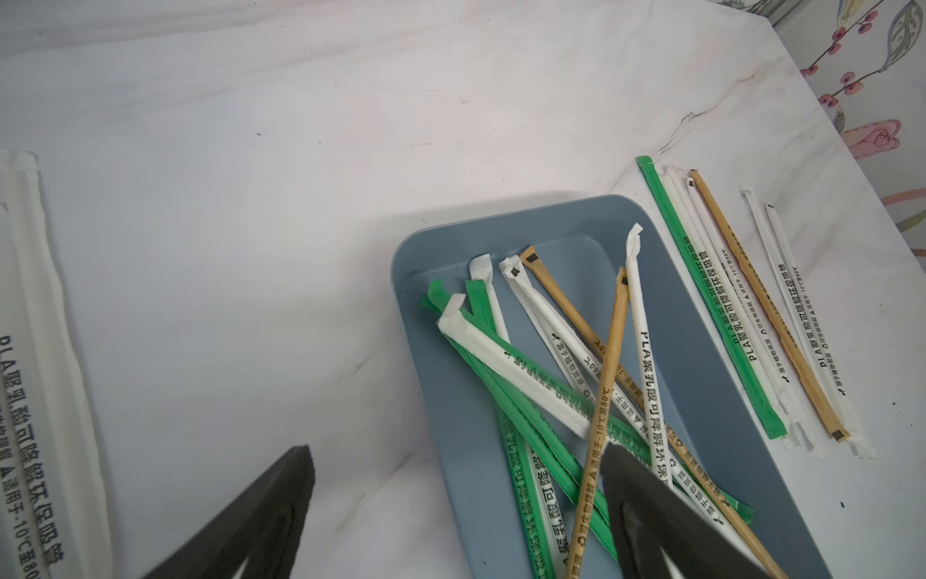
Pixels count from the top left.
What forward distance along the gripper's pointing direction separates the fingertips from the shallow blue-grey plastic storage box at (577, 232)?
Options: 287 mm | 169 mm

169 mm

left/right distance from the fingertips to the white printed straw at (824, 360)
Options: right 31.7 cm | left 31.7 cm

right 31.7 cm

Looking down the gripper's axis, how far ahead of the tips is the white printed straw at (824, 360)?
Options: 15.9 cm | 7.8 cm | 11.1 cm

15.9 cm

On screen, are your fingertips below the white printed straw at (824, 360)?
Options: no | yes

yes

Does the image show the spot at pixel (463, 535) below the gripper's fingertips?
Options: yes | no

yes

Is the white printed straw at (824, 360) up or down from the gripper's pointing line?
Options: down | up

down

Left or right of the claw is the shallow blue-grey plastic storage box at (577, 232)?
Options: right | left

right

